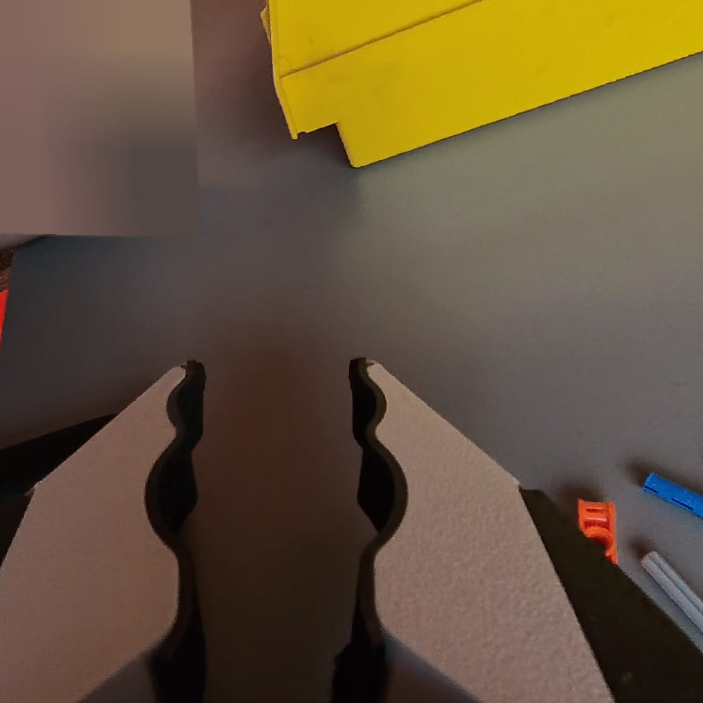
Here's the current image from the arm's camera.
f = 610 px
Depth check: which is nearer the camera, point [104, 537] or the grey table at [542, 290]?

Point [104, 537].

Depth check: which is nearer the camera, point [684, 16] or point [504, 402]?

Point [504, 402].

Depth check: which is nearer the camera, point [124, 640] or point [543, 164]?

Point [124, 640].

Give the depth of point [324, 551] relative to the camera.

Approximately 16.6 centimeters.

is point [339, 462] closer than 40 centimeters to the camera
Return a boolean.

True

